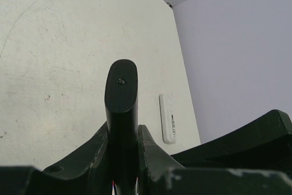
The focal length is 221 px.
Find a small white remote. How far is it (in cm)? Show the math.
Pixel: (167, 118)
Opposite edges: (165, 94), (170, 144)
Size in the image = √((170 − 165)² + (144 − 94)²) = 50 px
Physical size ≈ 13.5 cm
Distance = focal length × physical size ÷ size in the image = 221 × 13.5 ÷ 50 = 59.7 cm
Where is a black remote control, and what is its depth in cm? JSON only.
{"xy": [122, 91], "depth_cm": 9.2}
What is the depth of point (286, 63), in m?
0.704
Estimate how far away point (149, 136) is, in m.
0.115
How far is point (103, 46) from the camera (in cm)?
44.6
